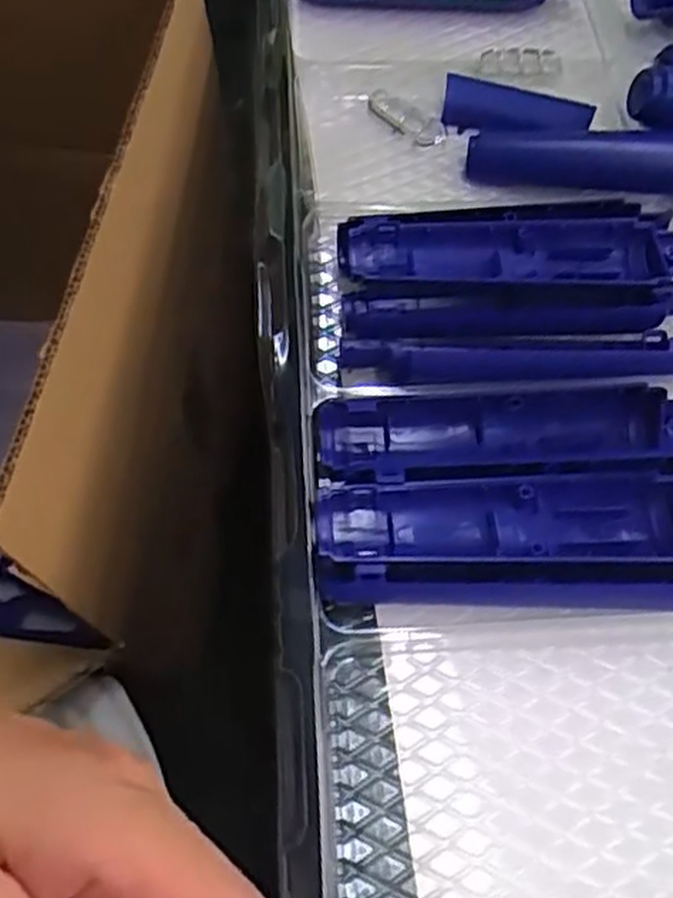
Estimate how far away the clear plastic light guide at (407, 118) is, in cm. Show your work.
Edge pixels: (368, 99), (445, 140)
True size: about 5.0 cm
Apparent size = sqrt((445 - 368)^2 + (140 - 99)^2) = 87 px
Focal length: about 790 px
Distance from the camera = focal length * true size / apparent size = 790 * 5.0 / 87 = 45.4 cm
